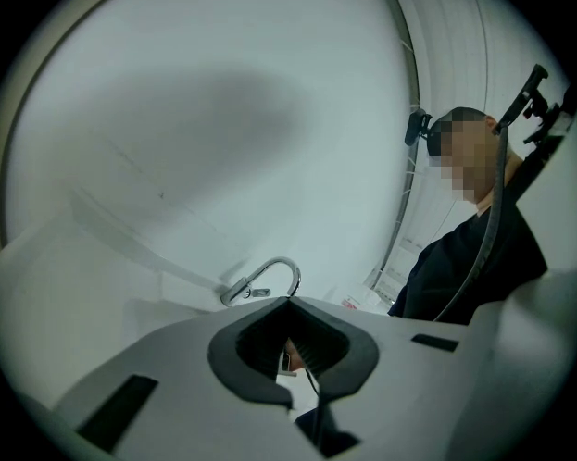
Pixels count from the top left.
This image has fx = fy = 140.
Which of the spot at (393,247) and the spot at (163,280) is the camera farther from?
the spot at (393,247)
depth from camera for the spot at (370,154)
684 millimeters
What is the depth value of the spot at (344,273)?
1358 millimeters
What's the distance from my viewpoint to the spot at (397,275)?
3594 millimeters
From the camera's point of view, is the spot at (243,245) or the spot at (160,261) farther away?
the spot at (243,245)
Straight-line distance, the spot at (243,245) to the spot at (344,273)?
1231 millimeters
